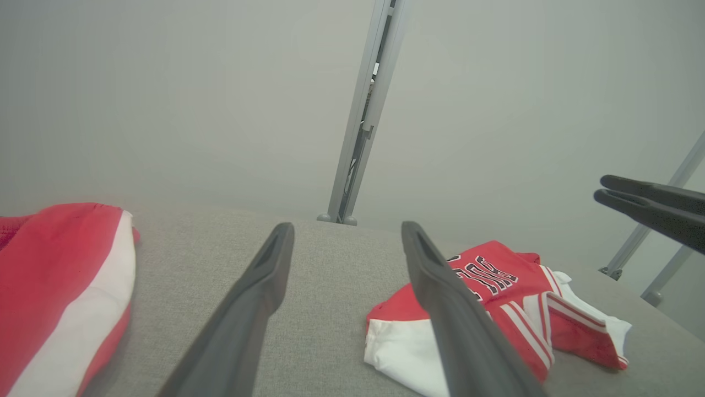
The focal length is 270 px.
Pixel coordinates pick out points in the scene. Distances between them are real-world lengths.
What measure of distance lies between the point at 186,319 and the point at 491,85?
2.412 ft

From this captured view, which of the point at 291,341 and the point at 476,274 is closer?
the point at 291,341

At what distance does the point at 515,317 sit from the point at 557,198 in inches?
27.38

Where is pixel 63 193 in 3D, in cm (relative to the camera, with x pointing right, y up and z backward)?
(-73.1, 4.7, -65.3)

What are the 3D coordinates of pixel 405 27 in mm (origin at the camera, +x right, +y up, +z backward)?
(118, 398, -574)

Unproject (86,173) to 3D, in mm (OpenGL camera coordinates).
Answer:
(-647, 93, -637)

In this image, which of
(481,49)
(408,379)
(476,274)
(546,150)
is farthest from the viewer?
(546,150)

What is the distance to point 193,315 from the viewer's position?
228 mm

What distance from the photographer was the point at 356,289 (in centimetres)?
30.1

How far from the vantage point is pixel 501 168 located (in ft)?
2.38

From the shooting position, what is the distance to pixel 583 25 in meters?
0.58

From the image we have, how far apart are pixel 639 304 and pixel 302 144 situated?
2.472 ft

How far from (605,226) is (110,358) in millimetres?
1172

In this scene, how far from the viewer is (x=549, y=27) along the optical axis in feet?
1.92

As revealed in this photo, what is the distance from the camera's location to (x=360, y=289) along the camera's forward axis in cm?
30.2

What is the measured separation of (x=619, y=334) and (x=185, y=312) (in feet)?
1.67

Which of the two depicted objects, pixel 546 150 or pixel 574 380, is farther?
pixel 546 150

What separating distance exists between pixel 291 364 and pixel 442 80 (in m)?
0.65

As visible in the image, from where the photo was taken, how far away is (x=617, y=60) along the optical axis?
2.025 feet

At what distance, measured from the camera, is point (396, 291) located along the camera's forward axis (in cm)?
31.3

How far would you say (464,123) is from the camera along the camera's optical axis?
0.67 metres

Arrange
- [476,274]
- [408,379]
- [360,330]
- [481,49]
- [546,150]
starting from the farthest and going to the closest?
[546,150], [481,49], [476,274], [360,330], [408,379]

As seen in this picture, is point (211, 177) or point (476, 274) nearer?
point (476, 274)
